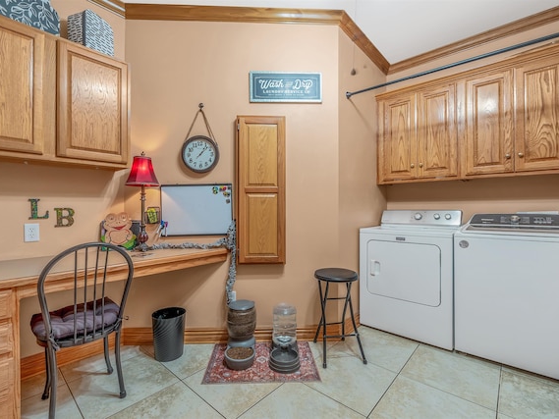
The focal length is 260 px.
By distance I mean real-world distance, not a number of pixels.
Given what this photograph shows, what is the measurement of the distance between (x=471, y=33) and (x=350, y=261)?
2429mm

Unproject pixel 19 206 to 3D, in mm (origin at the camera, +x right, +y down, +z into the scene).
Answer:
(-1725, -19, 1663)

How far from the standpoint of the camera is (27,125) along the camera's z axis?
146 cm

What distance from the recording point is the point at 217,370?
182 cm

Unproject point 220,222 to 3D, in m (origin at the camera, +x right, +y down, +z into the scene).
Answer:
(-0.50, 0.11, 2.18)

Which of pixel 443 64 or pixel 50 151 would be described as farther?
pixel 443 64

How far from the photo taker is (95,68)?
1.71 meters

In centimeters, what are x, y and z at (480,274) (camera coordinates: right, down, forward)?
(147, 48, 199)

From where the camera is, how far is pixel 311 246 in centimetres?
227

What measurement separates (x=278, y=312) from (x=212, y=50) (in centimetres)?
227

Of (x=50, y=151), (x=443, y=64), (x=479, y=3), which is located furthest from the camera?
(x=443, y=64)

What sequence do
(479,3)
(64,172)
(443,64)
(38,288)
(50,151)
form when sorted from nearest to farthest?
(38,288) < (50,151) < (64,172) < (479,3) < (443,64)

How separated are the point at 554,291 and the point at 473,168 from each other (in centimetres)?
106

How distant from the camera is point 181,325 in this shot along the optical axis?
1989 millimetres

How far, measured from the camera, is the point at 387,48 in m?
2.75

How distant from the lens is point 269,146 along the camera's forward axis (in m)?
2.13

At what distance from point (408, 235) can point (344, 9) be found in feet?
6.52

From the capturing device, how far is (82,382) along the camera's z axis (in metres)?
1.68

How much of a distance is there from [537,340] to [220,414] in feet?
6.82

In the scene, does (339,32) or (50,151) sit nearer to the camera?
(50,151)

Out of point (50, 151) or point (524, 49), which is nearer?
point (50, 151)

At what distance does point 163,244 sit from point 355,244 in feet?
5.63

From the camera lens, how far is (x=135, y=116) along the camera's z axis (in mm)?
2146
